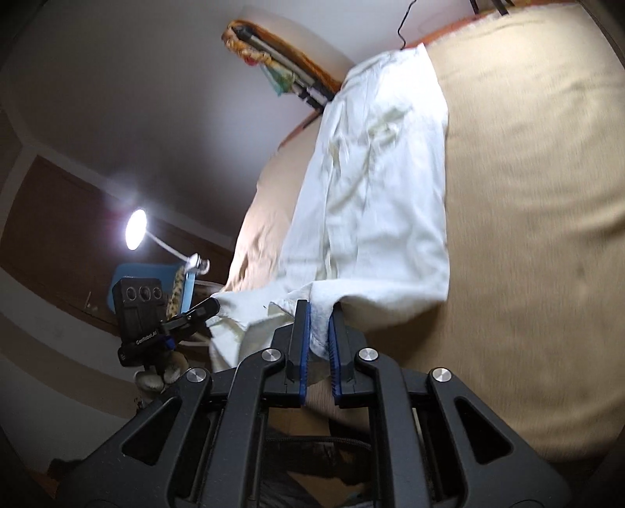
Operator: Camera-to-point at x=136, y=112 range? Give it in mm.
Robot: 667 mm
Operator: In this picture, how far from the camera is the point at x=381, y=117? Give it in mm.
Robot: 273 mm
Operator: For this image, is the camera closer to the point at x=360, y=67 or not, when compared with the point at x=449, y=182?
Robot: No
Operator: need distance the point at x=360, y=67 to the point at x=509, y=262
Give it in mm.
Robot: 483 mm
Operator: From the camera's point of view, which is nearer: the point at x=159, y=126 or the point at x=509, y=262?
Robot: The point at x=509, y=262
